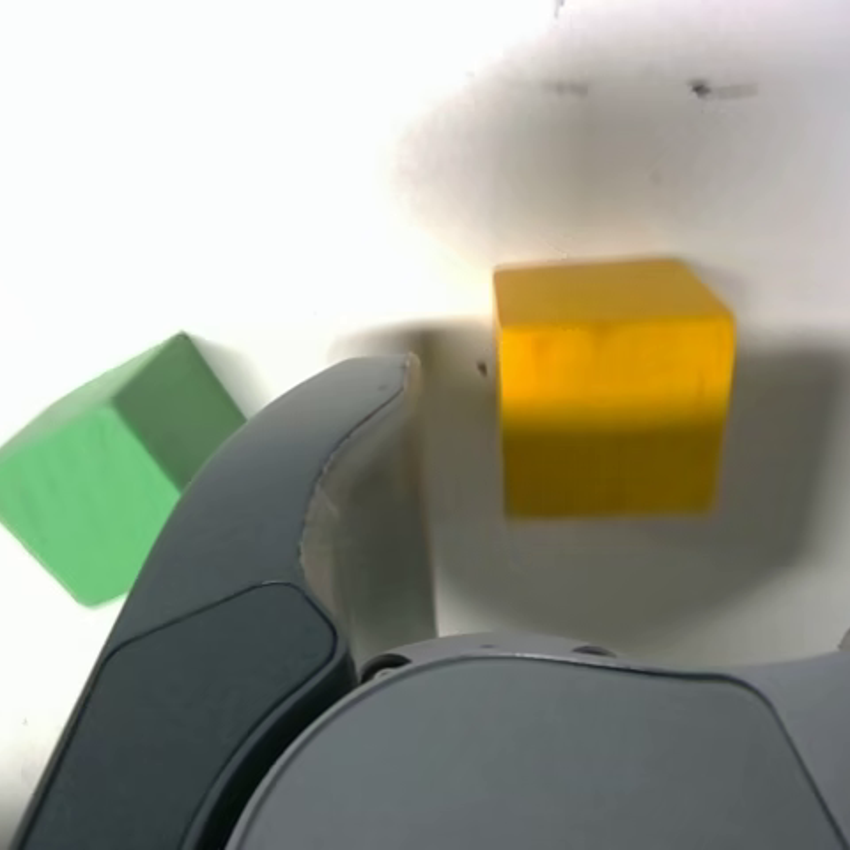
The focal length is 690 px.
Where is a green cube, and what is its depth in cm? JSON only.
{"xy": [108, 464], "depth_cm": 13.4}
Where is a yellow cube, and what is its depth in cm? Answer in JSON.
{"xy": [613, 385], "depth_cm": 12.0}
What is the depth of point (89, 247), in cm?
15.6
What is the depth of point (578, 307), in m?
0.124
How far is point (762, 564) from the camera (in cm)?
18.5
